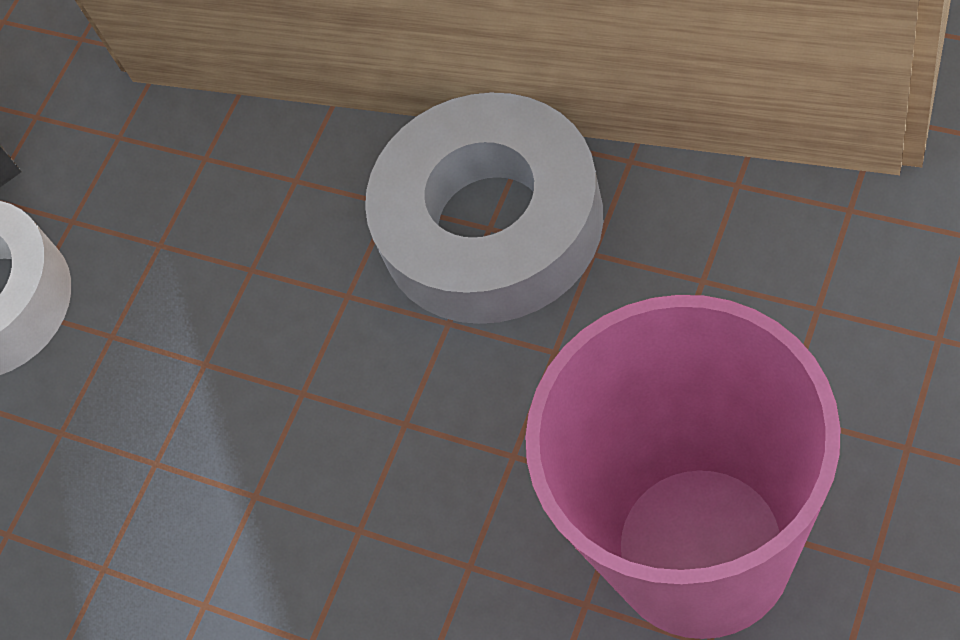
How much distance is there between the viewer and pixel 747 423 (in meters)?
0.363

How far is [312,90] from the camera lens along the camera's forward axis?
470 mm

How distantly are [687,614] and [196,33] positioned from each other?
236mm

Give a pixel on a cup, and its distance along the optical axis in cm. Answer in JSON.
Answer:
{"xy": [686, 457], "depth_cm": 38.7}

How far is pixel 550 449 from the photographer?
1.089 feet

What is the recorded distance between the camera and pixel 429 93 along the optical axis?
1.487 feet

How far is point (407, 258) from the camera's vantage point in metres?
0.421

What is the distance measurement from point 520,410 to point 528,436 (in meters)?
0.089

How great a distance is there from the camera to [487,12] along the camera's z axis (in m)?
0.409

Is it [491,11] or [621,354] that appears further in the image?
[491,11]

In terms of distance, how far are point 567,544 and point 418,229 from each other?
9.9 cm

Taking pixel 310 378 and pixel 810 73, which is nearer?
pixel 810 73

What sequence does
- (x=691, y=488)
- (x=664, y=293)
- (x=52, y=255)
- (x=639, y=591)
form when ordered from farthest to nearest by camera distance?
(x=52, y=255), (x=664, y=293), (x=691, y=488), (x=639, y=591)

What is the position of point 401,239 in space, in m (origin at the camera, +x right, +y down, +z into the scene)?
(-0.022, -0.023, 0.425)

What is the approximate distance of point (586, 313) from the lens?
1.392ft

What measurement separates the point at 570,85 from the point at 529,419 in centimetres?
13.7

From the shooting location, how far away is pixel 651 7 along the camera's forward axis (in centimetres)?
38.8

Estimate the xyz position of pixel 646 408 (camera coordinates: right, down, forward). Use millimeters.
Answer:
(41, 22, 364)
